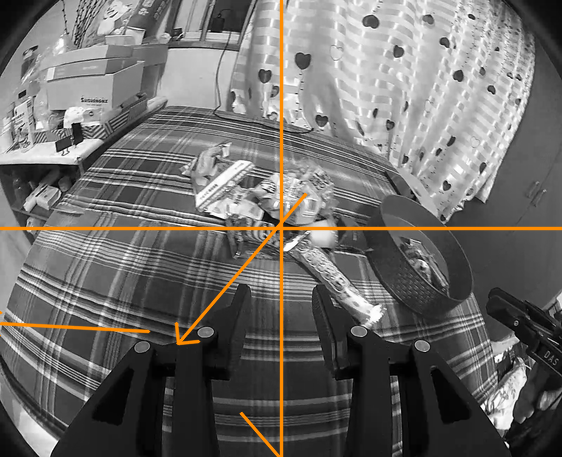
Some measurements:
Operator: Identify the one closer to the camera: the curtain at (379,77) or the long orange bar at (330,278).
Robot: The long orange bar.
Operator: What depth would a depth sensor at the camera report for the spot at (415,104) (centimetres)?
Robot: 60.0 centimeters.
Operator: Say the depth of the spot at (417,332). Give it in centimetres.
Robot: 22.1 centimeters.
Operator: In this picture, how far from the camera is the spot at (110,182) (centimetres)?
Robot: 24.4 centimeters.
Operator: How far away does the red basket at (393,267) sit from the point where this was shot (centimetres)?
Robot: 23.9 centimeters.
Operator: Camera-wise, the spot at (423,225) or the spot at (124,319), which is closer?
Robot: The spot at (124,319).
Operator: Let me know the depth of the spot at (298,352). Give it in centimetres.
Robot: 17.7 centimeters.
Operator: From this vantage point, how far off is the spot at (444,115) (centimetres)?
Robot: 57.2 centimeters.
